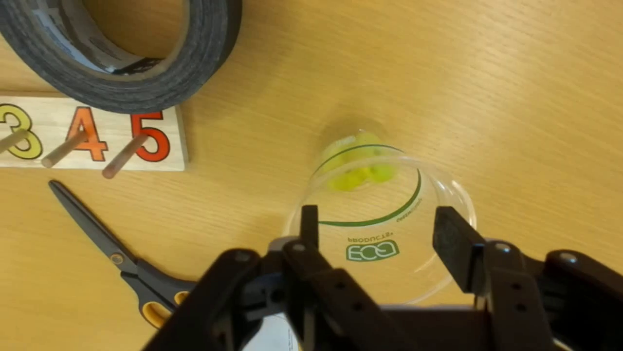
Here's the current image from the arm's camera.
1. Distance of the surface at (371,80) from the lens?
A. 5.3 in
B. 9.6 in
B
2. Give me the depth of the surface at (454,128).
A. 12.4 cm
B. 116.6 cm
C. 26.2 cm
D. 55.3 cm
C
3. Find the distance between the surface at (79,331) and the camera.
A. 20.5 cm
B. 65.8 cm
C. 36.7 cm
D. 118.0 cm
C
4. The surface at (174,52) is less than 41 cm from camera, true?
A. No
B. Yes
B
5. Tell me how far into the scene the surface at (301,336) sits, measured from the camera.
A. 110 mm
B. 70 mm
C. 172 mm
A
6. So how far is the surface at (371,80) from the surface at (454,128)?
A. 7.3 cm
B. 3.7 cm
A
